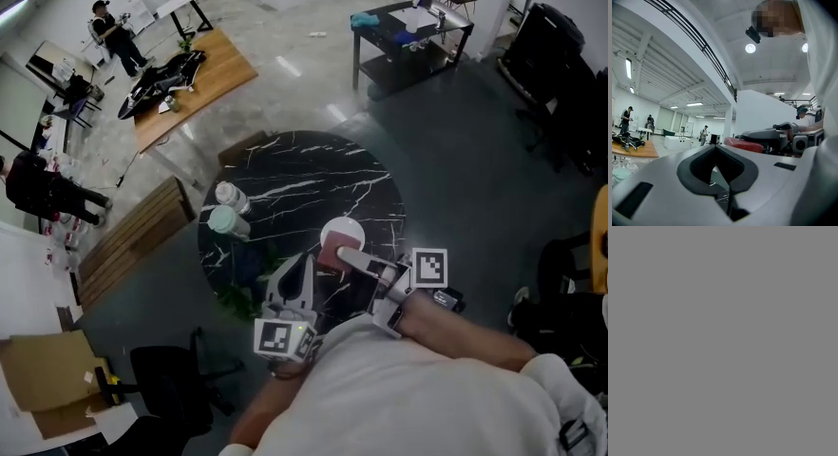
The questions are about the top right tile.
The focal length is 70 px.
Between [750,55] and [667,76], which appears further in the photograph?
[750,55]

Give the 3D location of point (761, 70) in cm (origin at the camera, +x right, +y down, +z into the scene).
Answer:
(310.7, -347.7, 475.3)

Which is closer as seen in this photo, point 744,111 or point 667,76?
point 667,76

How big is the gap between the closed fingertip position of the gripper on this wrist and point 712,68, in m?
2.00

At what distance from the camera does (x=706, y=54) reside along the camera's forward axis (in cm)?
163.0

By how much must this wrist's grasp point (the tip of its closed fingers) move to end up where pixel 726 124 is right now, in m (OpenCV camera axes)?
(0.101, 0.445, 2.827)

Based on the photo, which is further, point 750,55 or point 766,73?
point 766,73

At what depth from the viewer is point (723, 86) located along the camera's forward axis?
2.20 metres

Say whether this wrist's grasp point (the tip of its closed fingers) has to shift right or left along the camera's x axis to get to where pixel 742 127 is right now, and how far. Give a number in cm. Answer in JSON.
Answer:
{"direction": "right", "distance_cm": 95.7}

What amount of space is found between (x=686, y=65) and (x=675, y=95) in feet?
6.71

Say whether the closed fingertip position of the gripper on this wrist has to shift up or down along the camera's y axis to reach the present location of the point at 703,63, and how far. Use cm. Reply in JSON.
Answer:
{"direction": "up", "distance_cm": 118.4}

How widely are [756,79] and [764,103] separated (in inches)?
143.42

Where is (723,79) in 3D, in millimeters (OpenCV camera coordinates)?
(-41, -1473, 2773)

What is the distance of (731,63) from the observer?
3511 millimetres

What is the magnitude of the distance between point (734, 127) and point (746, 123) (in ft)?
8.05

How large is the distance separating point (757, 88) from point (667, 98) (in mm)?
8405

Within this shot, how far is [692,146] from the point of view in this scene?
4.26 metres

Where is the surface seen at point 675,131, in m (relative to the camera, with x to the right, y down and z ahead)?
(-4.443, 1.741, 4.914)

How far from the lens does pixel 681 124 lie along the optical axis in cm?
524.5

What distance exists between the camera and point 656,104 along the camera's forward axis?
3754 mm

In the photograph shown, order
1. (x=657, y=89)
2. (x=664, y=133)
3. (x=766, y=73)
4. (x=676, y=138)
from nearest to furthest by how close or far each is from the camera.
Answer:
(x=657, y=89)
(x=676, y=138)
(x=664, y=133)
(x=766, y=73)

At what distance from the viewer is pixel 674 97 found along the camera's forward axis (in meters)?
2.79

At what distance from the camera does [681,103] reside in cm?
409.8

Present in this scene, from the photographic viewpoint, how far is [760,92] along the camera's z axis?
7611 mm

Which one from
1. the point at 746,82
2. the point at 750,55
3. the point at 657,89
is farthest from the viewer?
the point at 746,82

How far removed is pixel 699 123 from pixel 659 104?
4.13m

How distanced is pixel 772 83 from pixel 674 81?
7.94 meters
